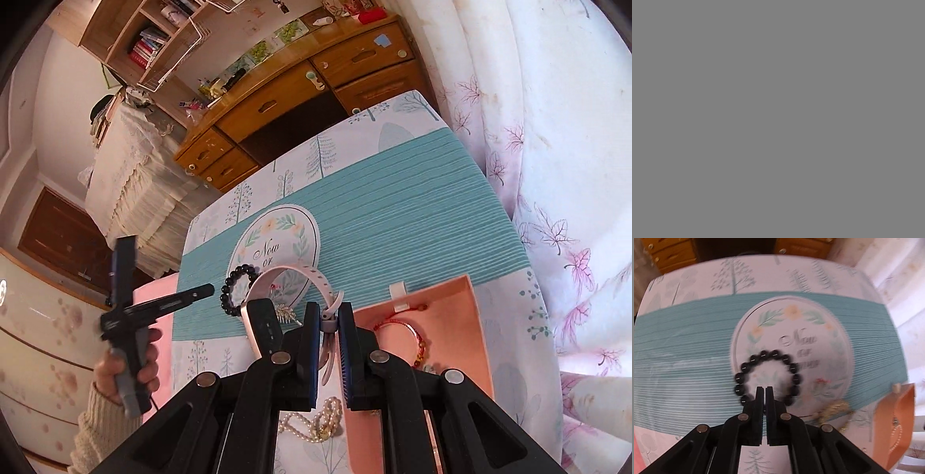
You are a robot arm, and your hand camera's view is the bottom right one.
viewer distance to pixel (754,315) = 0.201 metres
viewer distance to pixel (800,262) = 0.265 metres
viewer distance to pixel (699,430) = 0.060 metres
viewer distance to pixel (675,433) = 0.128 metres
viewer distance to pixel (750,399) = 0.165 metres
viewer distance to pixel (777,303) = 0.216 metres
